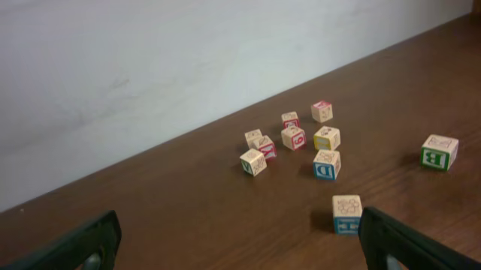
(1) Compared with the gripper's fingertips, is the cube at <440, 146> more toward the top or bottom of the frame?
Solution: Top.
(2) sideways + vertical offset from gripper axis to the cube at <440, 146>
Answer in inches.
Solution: 10.0 inches right; 3.0 inches down.
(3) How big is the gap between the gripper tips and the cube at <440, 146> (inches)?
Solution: 13.1 inches.
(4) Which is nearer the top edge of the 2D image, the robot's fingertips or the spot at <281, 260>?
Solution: The robot's fingertips.
